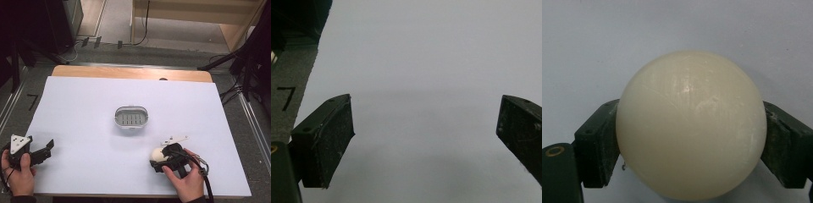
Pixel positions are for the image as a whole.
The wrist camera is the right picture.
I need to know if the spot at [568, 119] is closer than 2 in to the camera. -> no
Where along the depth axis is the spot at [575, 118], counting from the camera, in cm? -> It's 11.9 cm away.
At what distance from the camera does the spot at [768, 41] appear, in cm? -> The depth is 11.3 cm.
